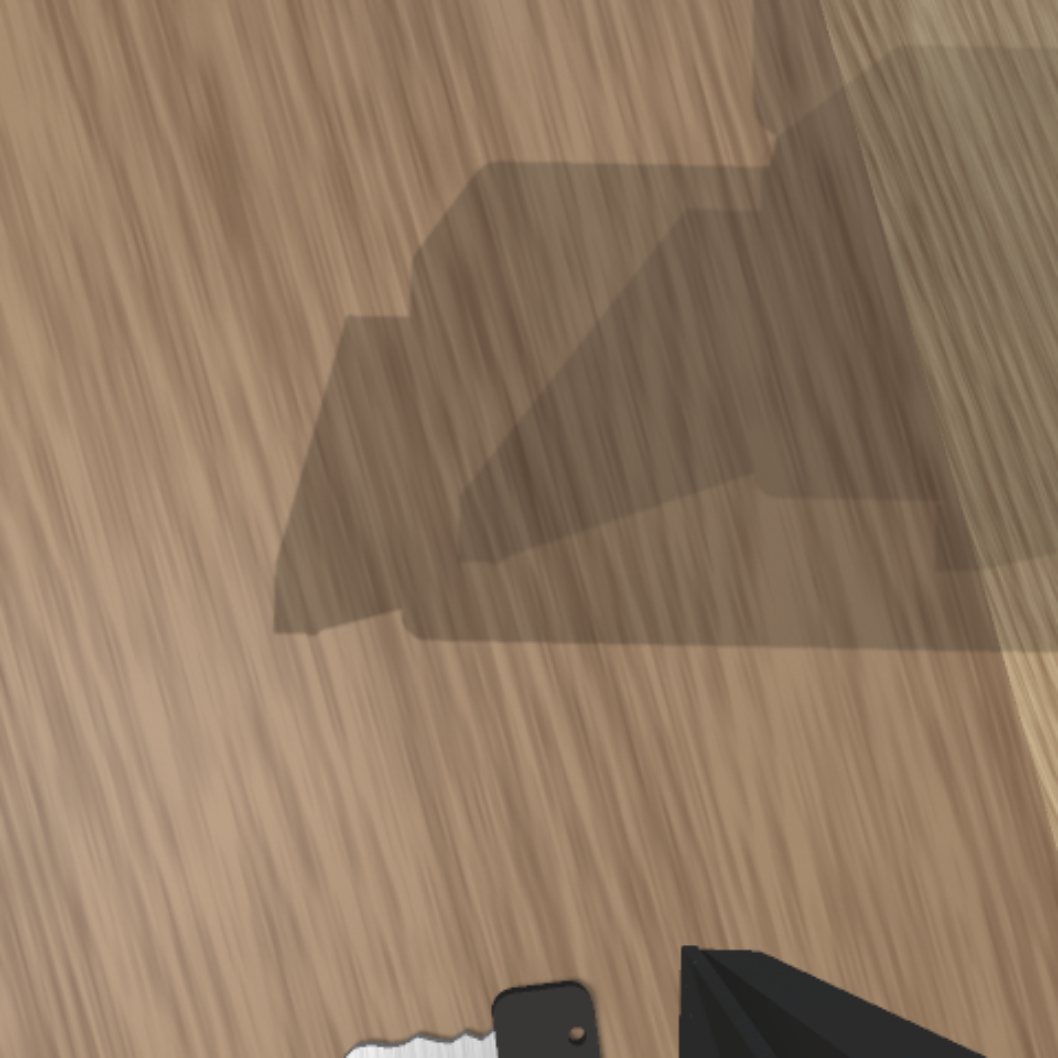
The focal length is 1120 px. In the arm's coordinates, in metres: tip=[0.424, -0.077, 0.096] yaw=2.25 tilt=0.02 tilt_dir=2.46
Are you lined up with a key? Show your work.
Key: pixel (514, 1030)
Where the gripper would land: (343, 753)
Error right in the picture ~ 0.040 m
Error up in the picture ~ -0.059 m
Picture right, in the arm's axes = (cos(yaw), sin(yaw)) = (cos(2.25), sin(2.25)) = (-0.628, 0.778)
Picture up, in the arm's axes = (-sin(yaw), cos(yaw)) = (-0.778, -0.628)
Move = error right * picture right + error up * picture up = 0.040 * (-0.628, 0.778) + (-0.059) * (-0.778, -0.628) = (0.021, 0.068) m
Target = tip + move = (0.424, -0.077) + (0.021, 0.068) = (0.445, -0.009) m
Distance to move = sqrt(0.021**2 + 0.068**2) = 0.071 m
Lined up (within 0.02 m)? 0.071 >= 0.02, so no
